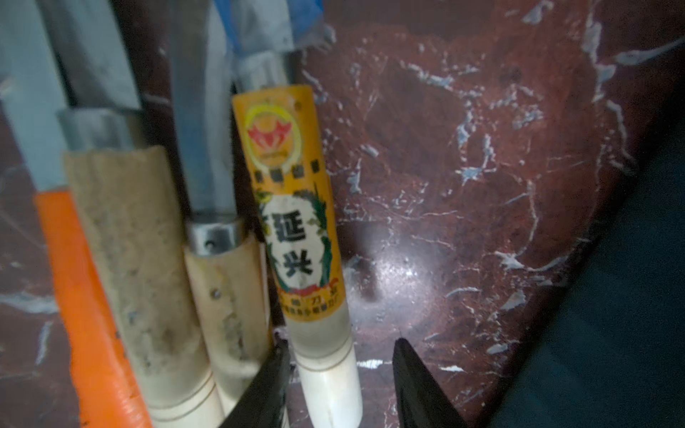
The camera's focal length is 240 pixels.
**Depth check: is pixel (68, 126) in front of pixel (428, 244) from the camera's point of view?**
yes

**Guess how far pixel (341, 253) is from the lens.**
9.6 centimetres

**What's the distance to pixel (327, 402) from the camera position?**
9.0 centimetres

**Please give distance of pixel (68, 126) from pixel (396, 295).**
11.7 centimetres

